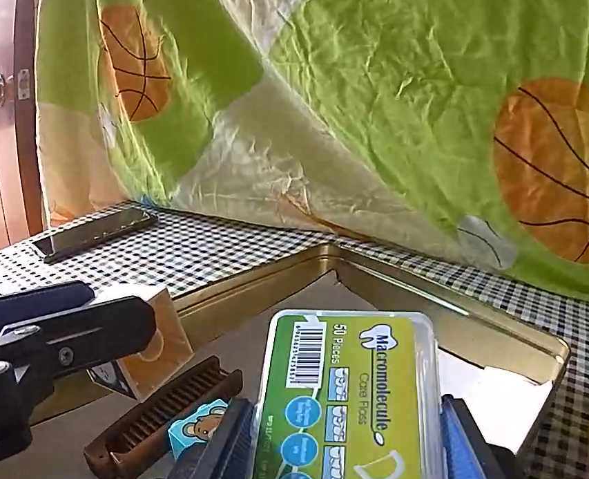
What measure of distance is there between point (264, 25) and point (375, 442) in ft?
1.373

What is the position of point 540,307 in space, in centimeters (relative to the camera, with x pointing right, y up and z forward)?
(22.4, -5.7, 33.8)

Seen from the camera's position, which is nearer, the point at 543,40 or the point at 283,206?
the point at 543,40

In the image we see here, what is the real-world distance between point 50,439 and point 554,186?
40.7cm

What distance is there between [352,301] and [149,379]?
0.656 feet

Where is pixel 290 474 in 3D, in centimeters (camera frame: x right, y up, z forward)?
(-0.2, -5.7, 9.3)

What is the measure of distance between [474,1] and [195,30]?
1.008 ft

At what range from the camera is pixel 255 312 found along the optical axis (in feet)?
0.962

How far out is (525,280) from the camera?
37.7cm

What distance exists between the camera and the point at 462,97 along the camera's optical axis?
33.3 cm

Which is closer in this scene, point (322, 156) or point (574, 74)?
point (574, 74)

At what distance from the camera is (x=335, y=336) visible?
0.401 ft

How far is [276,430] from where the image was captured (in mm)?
103

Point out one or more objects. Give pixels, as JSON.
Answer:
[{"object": "clear floss-pick box", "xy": [346, 438]}]

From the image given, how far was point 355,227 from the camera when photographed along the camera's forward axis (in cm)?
45.9

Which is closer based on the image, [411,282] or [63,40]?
[411,282]

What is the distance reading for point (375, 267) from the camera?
306mm

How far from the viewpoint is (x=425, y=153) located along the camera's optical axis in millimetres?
371
